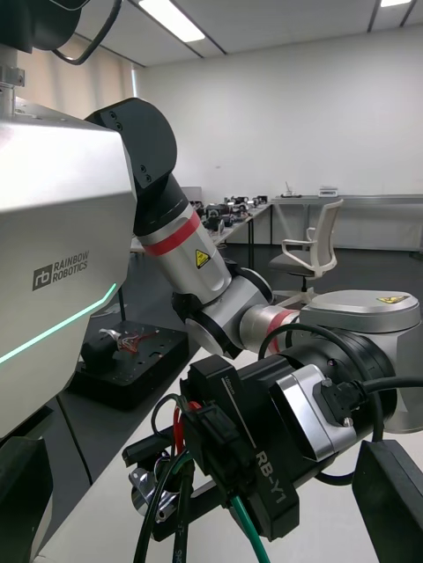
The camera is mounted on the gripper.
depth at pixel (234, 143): 5013 millimeters.
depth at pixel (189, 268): 477 millimeters.
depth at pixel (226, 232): 3037 millimeters.
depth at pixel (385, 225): 4517 millimeters.
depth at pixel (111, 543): 546 millimeters.
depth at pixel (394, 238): 4519 millimeters.
